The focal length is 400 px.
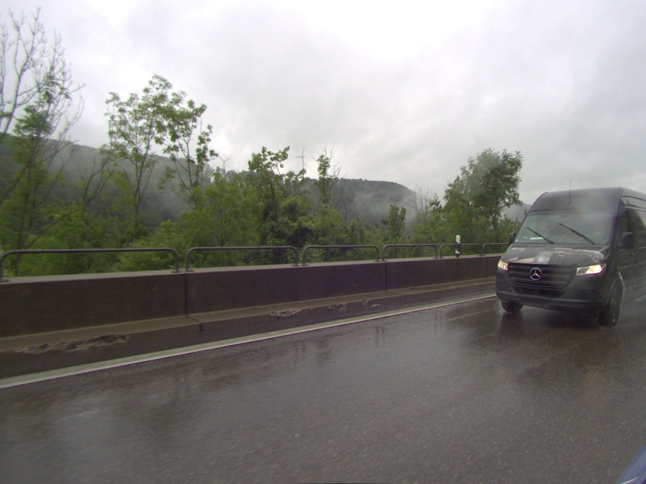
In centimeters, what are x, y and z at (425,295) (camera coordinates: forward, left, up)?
(984, -256, -129)

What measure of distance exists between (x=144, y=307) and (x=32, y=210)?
40.0 ft

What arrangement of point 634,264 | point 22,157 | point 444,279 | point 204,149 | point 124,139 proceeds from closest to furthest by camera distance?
point 634,264 < point 444,279 < point 22,157 < point 124,139 < point 204,149

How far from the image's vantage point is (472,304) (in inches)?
344

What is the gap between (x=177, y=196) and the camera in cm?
2055

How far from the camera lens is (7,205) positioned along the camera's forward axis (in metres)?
15.7

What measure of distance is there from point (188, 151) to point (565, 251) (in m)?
17.9

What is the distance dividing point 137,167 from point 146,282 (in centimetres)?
1381

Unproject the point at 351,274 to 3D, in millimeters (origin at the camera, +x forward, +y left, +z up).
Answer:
(9254, -653, -715)

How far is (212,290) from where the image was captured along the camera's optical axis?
7194mm

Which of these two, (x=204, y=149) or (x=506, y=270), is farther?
(x=204, y=149)

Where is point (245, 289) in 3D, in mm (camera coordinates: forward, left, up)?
(7605, 1449, -865)

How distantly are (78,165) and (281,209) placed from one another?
748 centimetres

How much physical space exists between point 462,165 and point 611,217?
1678 cm

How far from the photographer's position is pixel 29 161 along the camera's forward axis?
15.4m

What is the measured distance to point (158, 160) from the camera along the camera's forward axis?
62.1 feet

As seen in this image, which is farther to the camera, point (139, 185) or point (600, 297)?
point (139, 185)

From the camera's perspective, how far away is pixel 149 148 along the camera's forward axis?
63.3 feet

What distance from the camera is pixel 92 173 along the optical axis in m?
14.8

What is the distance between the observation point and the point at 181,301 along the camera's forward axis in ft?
22.6

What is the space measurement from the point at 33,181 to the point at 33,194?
1.73ft

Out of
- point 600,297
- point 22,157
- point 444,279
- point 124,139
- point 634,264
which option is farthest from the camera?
point 124,139

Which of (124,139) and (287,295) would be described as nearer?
(287,295)
